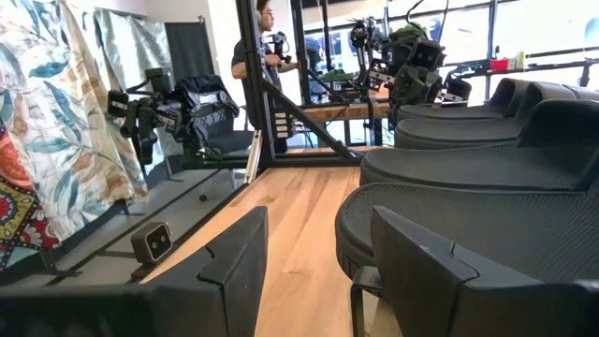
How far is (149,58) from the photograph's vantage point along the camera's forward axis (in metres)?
3.001

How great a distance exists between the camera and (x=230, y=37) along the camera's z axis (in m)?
3.524

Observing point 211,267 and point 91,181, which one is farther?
point 91,181

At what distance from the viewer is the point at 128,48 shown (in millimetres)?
2782

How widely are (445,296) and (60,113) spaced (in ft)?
9.226

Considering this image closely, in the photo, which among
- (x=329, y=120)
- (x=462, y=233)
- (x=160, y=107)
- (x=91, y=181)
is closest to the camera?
(x=462, y=233)

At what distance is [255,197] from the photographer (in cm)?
65.4

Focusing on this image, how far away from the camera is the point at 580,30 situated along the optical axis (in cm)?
312.9

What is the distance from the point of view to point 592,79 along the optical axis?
317.0 centimetres

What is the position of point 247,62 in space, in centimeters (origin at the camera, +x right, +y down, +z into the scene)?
(-12.7, -26.2, 76.1)

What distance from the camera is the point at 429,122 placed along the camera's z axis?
1.079ft

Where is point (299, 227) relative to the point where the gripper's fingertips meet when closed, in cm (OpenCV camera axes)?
(-0.8, 8.3, 39.5)

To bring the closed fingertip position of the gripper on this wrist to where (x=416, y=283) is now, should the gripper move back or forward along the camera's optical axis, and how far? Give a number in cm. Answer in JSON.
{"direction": "back", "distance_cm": 3.2}

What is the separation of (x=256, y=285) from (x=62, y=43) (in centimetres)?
291.4

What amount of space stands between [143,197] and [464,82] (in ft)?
9.572

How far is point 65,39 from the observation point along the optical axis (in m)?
2.246

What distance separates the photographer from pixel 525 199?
0.482 feet

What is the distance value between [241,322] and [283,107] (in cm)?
76.0

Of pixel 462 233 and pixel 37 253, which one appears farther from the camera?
pixel 37 253

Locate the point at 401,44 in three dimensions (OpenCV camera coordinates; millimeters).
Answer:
(193, -229, 567)

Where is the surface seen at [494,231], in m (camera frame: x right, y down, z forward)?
(0.085, 0.028, 0.131)

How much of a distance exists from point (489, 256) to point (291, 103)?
0.692 metres

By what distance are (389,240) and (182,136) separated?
2.886 ft

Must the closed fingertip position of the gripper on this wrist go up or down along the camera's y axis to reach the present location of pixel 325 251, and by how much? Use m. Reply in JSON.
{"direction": "down", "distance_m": 0.101}

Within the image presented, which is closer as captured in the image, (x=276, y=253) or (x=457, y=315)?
(x=457, y=315)

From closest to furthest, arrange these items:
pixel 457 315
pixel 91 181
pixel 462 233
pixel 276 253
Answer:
pixel 457 315
pixel 462 233
pixel 276 253
pixel 91 181

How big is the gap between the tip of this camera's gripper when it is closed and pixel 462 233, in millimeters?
67
